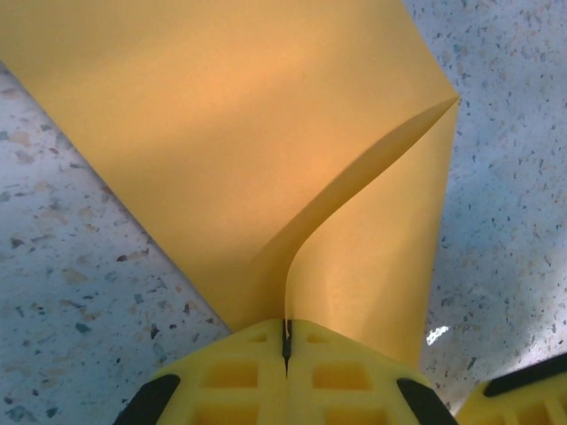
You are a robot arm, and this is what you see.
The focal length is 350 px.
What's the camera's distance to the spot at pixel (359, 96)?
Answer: ~10.0 cm
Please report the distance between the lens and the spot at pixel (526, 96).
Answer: ~13.0 cm
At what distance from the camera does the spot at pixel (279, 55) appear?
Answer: ~9.0 cm
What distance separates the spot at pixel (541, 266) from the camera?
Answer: ~13.9 cm
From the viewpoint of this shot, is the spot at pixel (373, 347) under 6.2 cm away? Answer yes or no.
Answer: No
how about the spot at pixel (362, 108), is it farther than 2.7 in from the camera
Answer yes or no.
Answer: Yes
